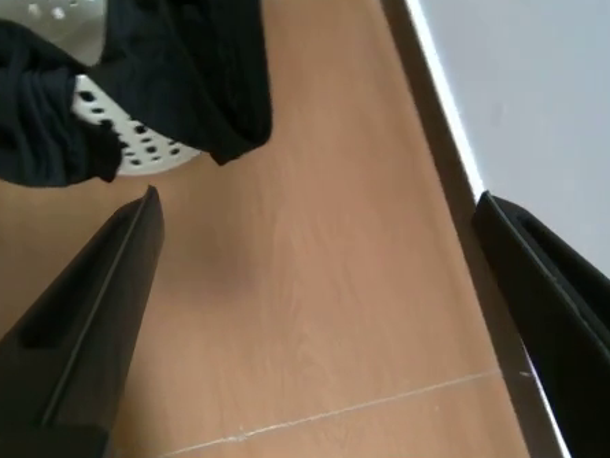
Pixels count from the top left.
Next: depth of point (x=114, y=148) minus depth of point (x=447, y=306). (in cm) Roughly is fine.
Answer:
-18 cm.
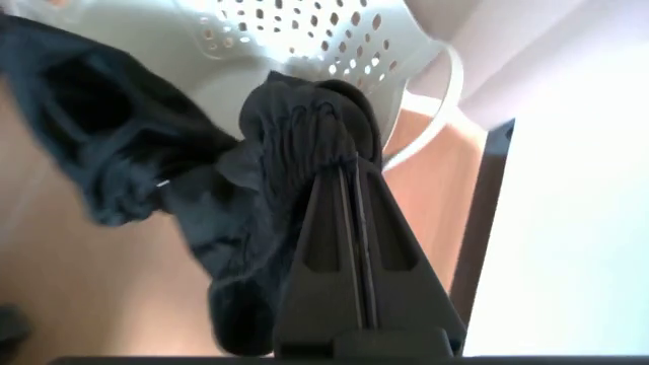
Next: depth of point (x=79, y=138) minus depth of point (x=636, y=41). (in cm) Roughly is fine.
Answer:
-12 cm.
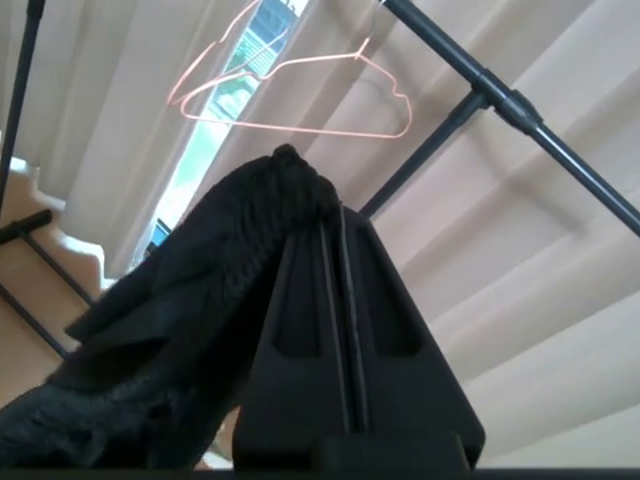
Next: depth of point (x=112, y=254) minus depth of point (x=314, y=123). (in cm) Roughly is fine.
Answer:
50 cm.
